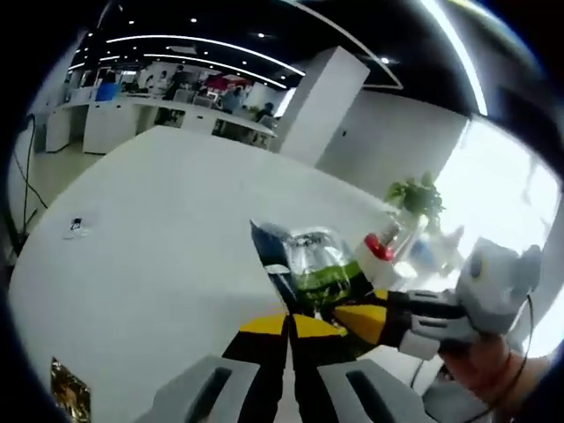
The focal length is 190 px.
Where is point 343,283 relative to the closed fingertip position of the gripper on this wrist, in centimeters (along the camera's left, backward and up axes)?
(-5.1, -3.8, 0.0)

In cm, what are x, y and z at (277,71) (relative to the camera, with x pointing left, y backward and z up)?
(38.9, -383.5, 439.4)

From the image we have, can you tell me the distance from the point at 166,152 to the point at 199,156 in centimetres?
11.9

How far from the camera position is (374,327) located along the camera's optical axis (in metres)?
0.12

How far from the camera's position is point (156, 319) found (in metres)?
0.14

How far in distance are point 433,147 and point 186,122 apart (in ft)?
9.96

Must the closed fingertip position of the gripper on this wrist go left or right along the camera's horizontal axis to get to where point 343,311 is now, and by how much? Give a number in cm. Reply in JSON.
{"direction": "right", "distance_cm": 4.5}

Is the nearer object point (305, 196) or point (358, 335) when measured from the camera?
point (358, 335)

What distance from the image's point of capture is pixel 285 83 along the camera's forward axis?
13.470 feet

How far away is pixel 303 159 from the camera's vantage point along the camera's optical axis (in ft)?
8.77

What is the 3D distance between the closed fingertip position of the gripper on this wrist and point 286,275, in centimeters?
3.2

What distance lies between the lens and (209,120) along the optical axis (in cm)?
176.0

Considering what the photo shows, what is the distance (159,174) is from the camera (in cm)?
35.1

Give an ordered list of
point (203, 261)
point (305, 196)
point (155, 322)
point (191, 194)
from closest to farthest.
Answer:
point (155, 322)
point (203, 261)
point (191, 194)
point (305, 196)

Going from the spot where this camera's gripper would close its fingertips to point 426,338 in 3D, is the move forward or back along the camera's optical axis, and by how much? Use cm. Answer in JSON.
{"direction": "back", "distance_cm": 3.4}

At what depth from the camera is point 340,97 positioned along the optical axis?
214.1cm

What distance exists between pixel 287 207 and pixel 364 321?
1.293ft

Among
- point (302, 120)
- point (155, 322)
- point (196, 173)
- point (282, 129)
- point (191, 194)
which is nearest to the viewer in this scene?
point (155, 322)

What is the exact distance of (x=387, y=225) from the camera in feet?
0.64

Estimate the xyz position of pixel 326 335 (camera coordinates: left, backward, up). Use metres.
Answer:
(-0.018, -0.081, -0.053)

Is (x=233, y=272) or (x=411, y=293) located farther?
(x=233, y=272)

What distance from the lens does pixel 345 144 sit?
9.701 ft

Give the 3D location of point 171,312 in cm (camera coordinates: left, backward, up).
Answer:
(12.9, -15.6, -9.0)

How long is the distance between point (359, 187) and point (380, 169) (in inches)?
17.56

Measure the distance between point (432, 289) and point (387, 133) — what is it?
258.5 centimetres

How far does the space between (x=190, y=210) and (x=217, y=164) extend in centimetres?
28.9
